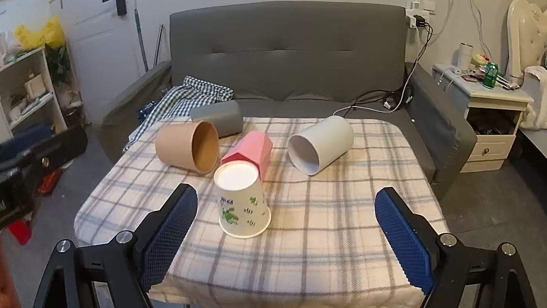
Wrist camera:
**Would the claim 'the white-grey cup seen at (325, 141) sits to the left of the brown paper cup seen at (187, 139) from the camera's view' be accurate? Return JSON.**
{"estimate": "no"}

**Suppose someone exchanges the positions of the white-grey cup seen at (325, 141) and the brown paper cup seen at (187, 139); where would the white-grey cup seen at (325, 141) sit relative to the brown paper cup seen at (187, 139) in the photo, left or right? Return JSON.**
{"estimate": "left"}

